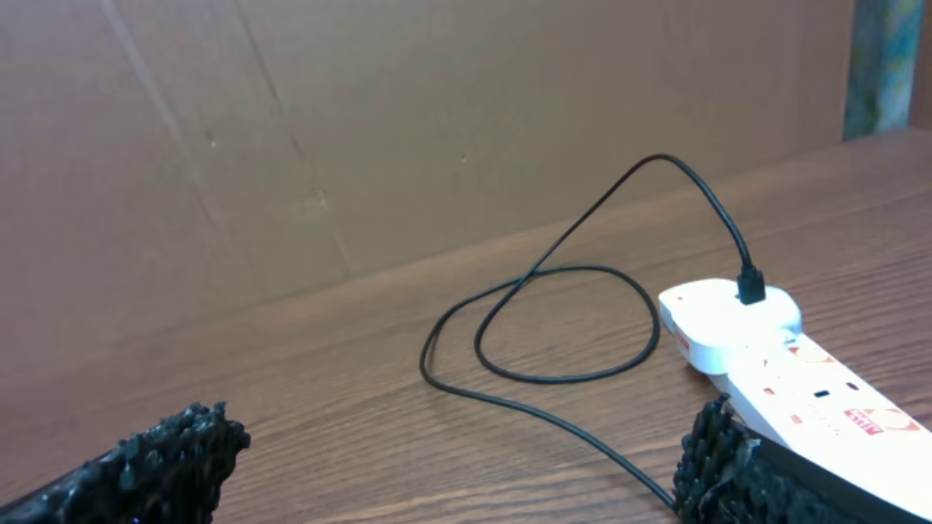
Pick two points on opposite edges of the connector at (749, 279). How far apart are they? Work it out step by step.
Physical size ~ 2.3 cm
Opposite edges: (748, 267), (753, 303)
Apparent size = sqrt((753 - 748)**2 + (303 - 267)**2) = 36 px
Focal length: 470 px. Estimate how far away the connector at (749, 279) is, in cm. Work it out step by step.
Distance from the camera = focal length * physical size / apparent size = 470 * 2.3 / 36 = 30.0 cm
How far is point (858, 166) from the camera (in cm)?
52.8
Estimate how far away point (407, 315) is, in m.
0.524
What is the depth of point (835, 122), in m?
0.590
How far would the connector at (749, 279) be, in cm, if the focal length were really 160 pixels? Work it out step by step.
Distance from the camera = focal length * physical size / apparent size = 160 * 2.3 / 36 = 10.2 cm
